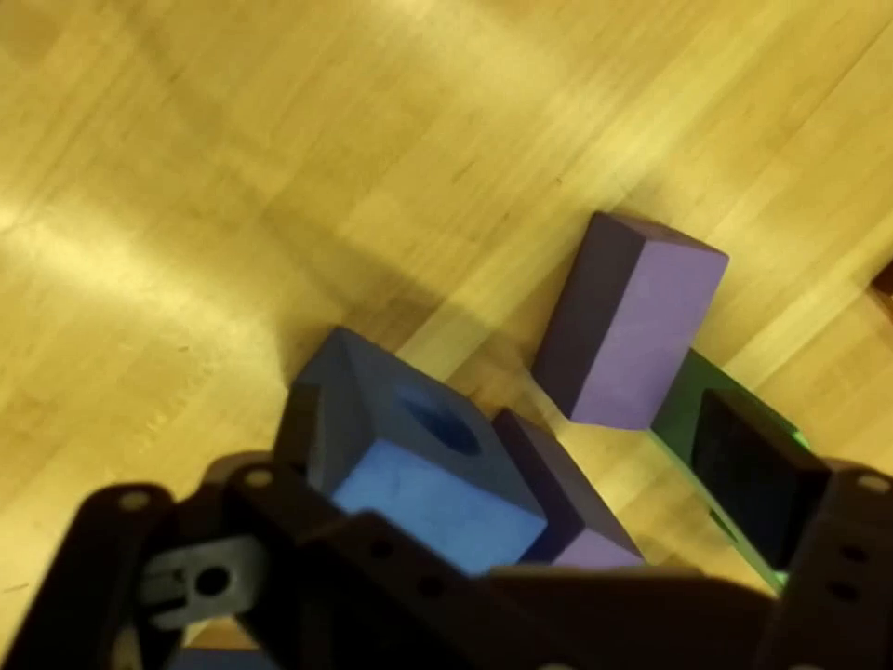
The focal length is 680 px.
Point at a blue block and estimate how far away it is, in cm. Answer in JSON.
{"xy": [408, 462], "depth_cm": 20.9}
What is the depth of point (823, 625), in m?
0.075
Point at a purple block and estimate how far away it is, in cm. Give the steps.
Pixel: (644, 277)
Edge pixels: (560, 297), (687, 353)
Apparent span = sqrt((687 - 560)^2 + (353 - 297)^2) = 139 px
True span: about 5.3 cm
Depth = focal length * true span / apparent span = 680 * 5.3 / 139 = 25.9 cm
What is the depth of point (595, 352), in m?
0.257
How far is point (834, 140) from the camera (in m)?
0.282
